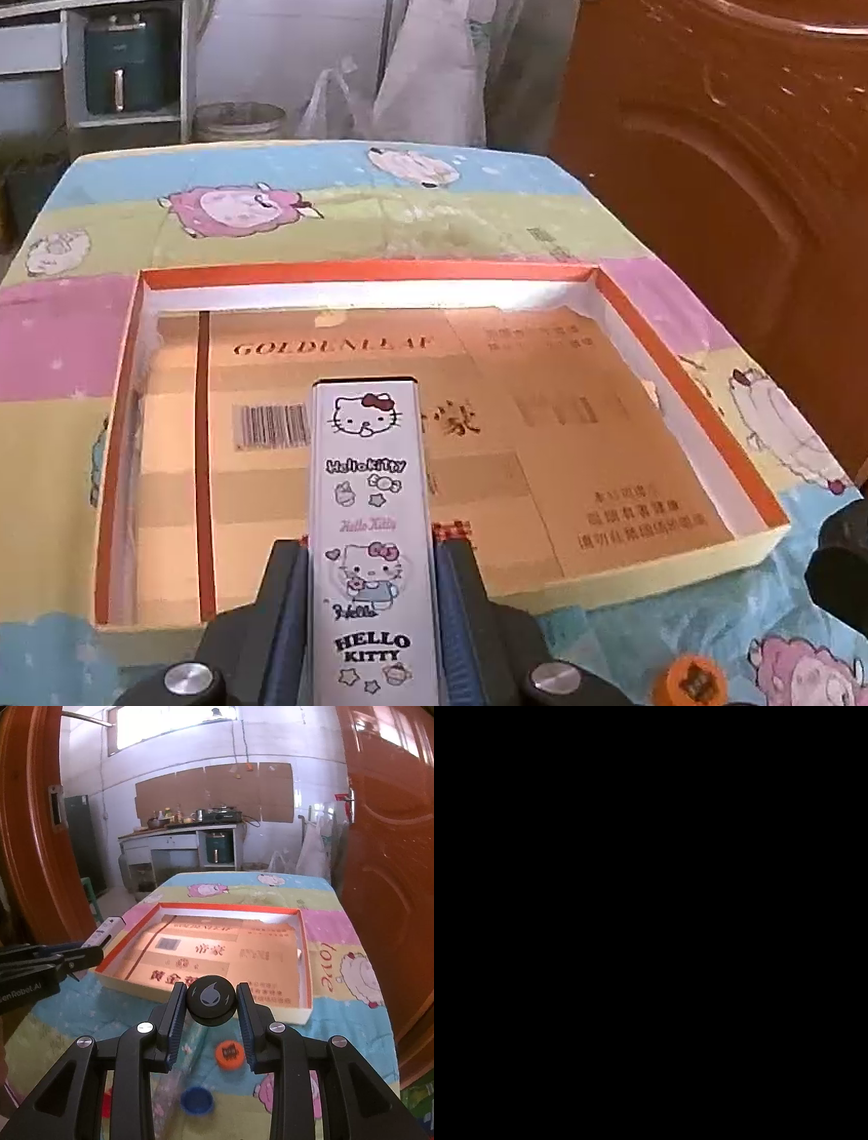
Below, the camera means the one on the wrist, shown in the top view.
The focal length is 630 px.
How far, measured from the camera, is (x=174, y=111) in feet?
5.088

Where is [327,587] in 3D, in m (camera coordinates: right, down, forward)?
(-0.019, 0.044, 0.110)

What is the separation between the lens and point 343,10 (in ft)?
6.057

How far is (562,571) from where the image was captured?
260mm

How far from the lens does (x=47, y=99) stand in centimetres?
152.4

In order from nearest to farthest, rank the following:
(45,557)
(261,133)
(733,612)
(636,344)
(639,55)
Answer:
(45,557)
(733,612)
(636,344)
(639,55)
(261,133)

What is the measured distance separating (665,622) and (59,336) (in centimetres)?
35.9

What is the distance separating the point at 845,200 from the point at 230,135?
1.581 metres

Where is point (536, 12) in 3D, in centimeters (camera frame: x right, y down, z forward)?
(30.0, -93.6, 154.2)

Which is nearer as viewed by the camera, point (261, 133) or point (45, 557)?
point (45, 557)

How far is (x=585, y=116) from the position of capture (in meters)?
1.051

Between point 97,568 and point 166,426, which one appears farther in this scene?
point 166,426

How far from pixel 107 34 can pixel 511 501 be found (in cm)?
170.4

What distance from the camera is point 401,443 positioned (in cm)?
13.2

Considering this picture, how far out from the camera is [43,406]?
0.281m

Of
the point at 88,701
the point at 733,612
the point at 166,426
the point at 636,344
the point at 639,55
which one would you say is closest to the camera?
the point at 88,701

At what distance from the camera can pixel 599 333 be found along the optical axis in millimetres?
405

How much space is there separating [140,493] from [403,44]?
5.087ft

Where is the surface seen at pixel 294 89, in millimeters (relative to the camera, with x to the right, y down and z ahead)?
(-444, -887, 1935)

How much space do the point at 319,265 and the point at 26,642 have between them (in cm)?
26.1

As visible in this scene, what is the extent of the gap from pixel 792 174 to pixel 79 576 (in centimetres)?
78.1

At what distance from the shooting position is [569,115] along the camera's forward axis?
43.40 inches

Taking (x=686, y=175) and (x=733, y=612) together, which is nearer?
(x=733, y=612)
